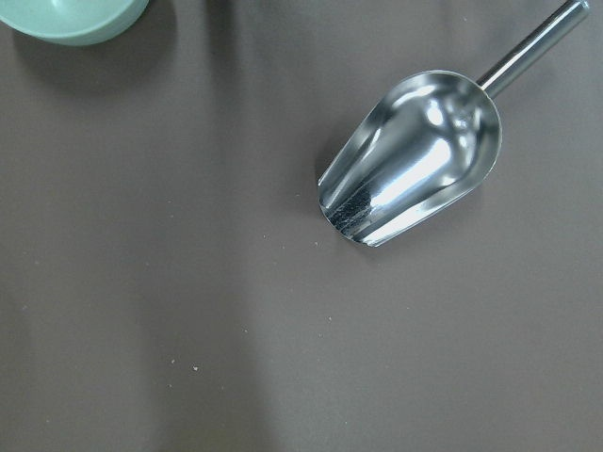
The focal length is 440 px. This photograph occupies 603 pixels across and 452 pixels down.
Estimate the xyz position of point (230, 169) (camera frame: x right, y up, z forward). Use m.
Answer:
(-0.060, 0.046, 0.358)

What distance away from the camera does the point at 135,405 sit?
355 millimetres

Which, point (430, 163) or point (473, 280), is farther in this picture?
point (473, 280)

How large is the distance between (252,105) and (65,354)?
255 millimetres

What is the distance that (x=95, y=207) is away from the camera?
35.7 centimetres

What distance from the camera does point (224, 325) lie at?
14.04 inches

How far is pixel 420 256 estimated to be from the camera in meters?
0.36

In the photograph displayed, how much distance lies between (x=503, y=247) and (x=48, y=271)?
1.228ft

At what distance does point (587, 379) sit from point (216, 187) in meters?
0.34

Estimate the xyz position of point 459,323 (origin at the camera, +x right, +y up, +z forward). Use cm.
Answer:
(12.9, -8.1, 35.8)

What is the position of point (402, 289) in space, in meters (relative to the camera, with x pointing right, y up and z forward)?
(0.082, -0.053, 0.358)

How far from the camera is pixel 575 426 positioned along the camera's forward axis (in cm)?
35.7

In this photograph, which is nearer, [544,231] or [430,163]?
[430,163]

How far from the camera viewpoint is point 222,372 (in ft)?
1.17

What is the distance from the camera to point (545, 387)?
0.36 m

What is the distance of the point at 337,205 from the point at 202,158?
0.12 metres

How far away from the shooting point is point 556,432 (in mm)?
357

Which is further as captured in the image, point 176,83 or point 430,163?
point 176,83

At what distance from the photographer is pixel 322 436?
14.01 inches

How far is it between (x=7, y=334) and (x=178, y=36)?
28.3cm

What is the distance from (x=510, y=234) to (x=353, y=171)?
0.466ft
